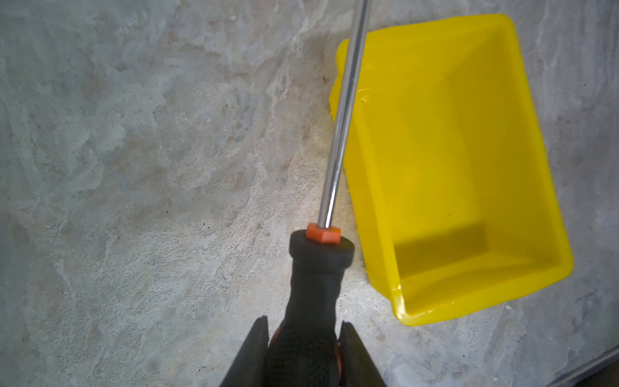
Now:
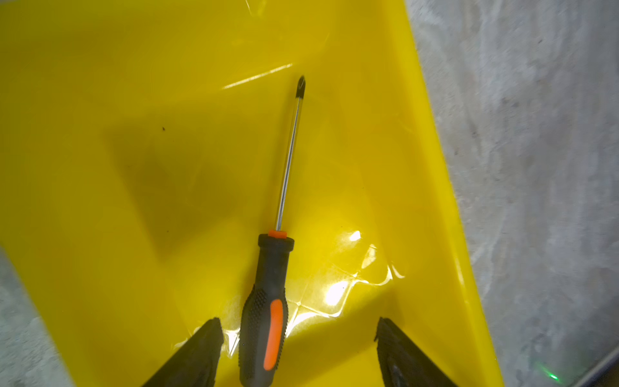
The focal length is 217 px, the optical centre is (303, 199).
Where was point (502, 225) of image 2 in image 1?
[559, 200]
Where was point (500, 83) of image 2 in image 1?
[556, 106]
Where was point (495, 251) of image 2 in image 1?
hidden
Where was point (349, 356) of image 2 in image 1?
[448, 264]
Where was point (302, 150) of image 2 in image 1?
[433, 123]
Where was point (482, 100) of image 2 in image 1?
[544, 115]
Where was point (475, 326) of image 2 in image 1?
[549, 222]
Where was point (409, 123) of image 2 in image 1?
[515, 103]
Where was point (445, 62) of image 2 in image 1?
hidden
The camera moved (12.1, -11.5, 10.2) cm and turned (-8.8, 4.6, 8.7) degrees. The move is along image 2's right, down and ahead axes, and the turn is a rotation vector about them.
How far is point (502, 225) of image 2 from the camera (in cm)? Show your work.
Match in image 1: (559, 200)
Lens distortion: small
Without the rotation = (559, 200) rotated by (8.8, -4.6, -8.7) degrees = (521, 133)
Parallax in y = 133 - 225 = -92 px
Pixels from centre = 133 - 199 = -66 px
Depth = (focal length * move down - pixels from centre * move ahead) / parallax = (217 * (-11.5) - (-66) * 10.2) / (-92) = (-2495.5 - (-673.2)) / (-92) = -1822.3 / (-92) = 19.8 cm
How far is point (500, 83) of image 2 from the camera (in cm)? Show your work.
Match in image 1: (556, 106)
Lens distortion: small, but non-square pixels can throw off triangulation
Depth ≈ 18.7 cm
